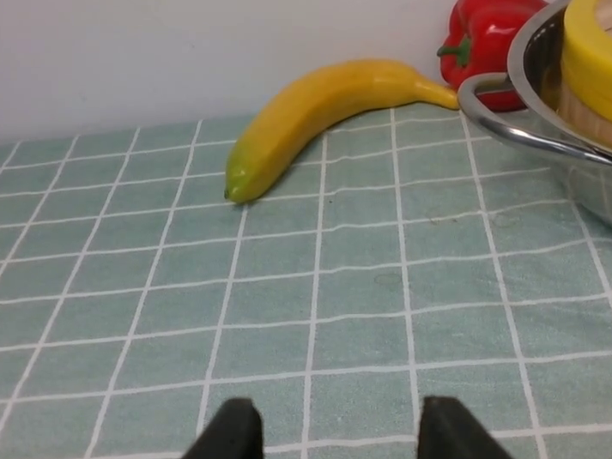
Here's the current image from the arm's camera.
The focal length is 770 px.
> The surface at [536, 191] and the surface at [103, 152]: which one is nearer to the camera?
the surface at [536, 191]
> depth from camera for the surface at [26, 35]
approx. 21.9 inches
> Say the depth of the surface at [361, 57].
approx. 22.0 inches
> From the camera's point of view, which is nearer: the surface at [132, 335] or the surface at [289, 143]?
the surface at [132, 335]
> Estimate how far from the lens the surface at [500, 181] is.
approx. 17.6 inches
